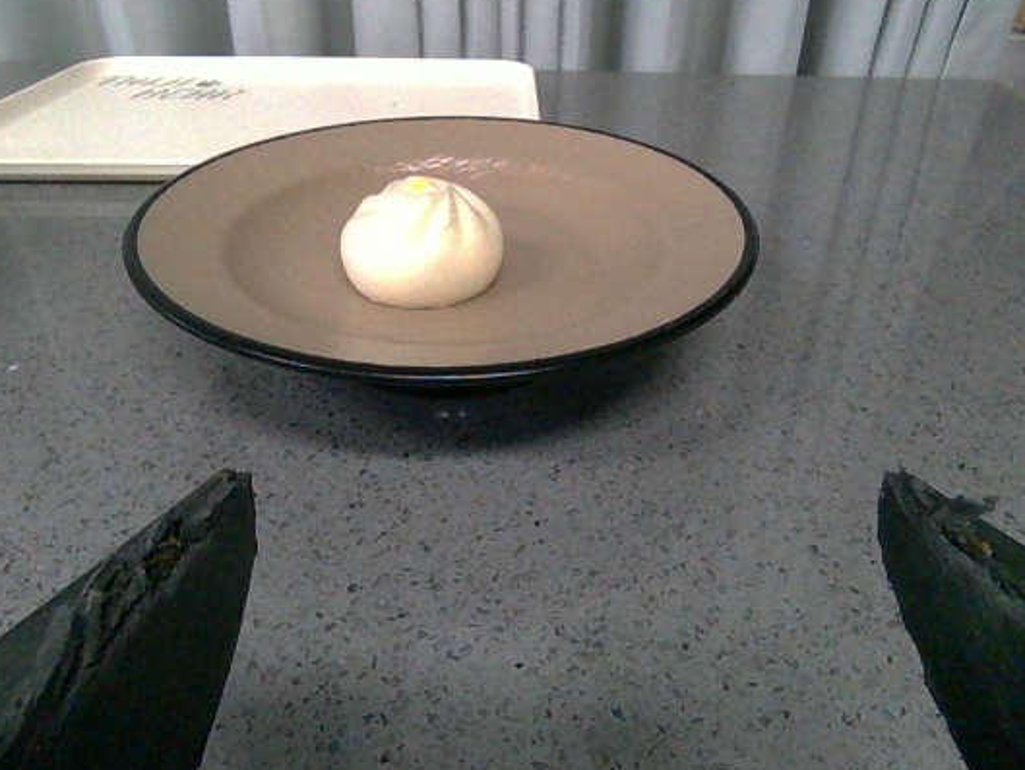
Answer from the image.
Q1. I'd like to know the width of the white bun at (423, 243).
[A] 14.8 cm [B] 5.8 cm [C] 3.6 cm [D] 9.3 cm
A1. [B]

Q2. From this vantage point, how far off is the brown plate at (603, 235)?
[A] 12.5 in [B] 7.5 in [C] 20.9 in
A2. [A]

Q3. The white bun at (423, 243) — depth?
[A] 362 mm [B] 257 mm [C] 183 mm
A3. [B]

